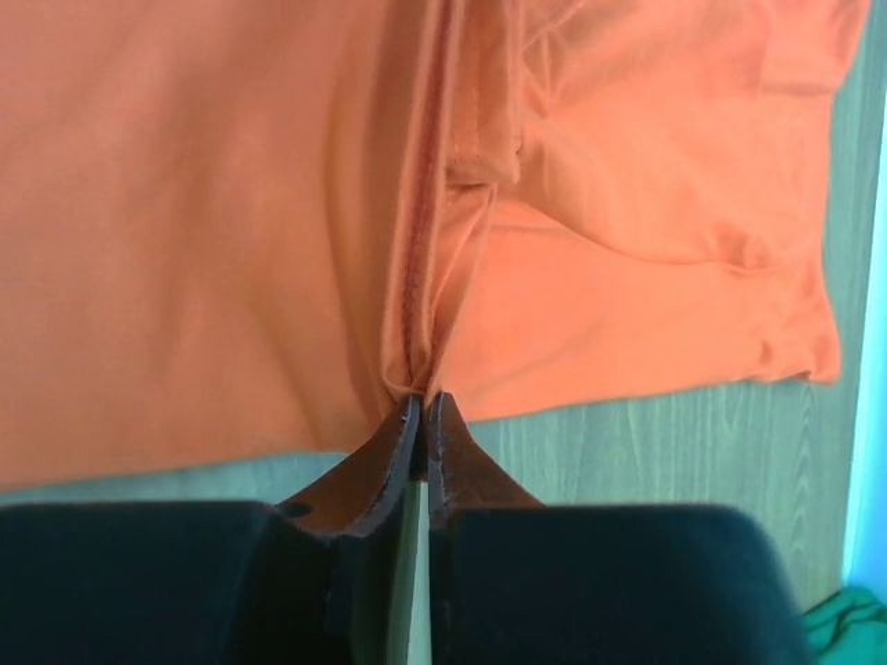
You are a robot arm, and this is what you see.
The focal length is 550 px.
### What distance is the orange cloth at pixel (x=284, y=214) from the robot's fingertips? A rough figure will do.
7 centimeters

